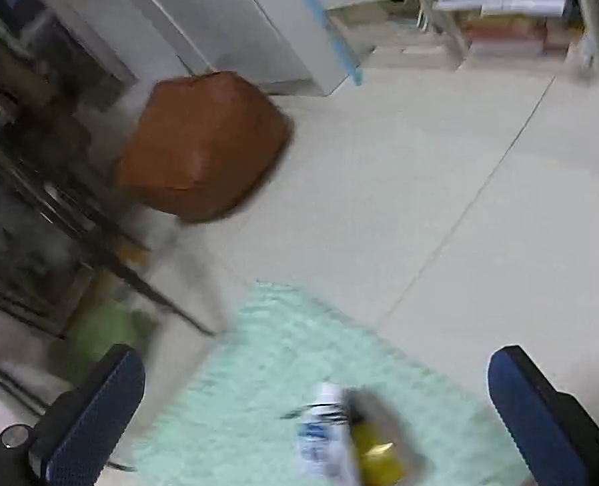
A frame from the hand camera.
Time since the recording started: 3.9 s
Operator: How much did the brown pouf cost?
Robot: I can't tell its price from the photo.
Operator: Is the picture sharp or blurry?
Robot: Blurry, as if from motion.
Operator: How far back from the lens is the mat at (270, 359)? I need it in mm.
Robot: 771 mm.
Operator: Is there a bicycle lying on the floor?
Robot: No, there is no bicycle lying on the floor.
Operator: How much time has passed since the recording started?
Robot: 3.9 seconds
